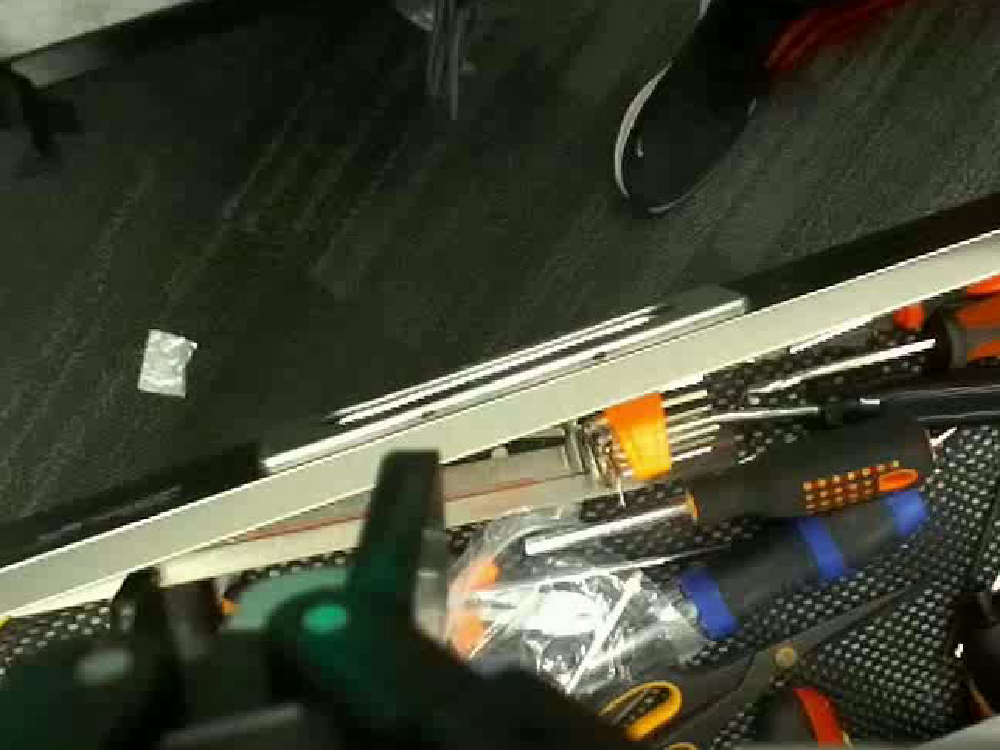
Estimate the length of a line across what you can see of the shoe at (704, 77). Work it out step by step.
Physical span ~ 9.6 cm
Edges: (674, 59), (754, 107)
Span in pixels = sqrt((754 - 674)**2 + (107 - 59)**2) = 93 px
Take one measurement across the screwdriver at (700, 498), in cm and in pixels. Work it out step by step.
Physical span ~ 17.2 cm
Edges: (530, 538), (930, 446)
Span in pixels = sqrt((930 - 530)**2 + (538 - 446)**2) = 410 px
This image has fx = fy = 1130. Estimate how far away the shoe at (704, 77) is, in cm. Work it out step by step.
Distance from the camera = focal length * physical span / span in pixels = 1130 * 9.6 / 93 = 116.6 cm
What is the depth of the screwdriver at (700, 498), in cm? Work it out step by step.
Distance from the camera = focal length * physical span / span in pixels = 1130 * 17.2 / 410 = 47.4 cm
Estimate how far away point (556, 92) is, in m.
1.169
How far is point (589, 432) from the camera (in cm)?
48.3
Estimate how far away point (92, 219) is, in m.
1.114
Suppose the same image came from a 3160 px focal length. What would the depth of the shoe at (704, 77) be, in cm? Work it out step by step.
Distance from the camera = focal length * physical span / span in pixels = 3160 * 9.6 / 93 = 326.2 cm
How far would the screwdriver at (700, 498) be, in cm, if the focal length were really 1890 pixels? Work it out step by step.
Distance from the camera = focal length * physical span / span in pixels = 1890 * 17.2 / 410 = 79.3 cm
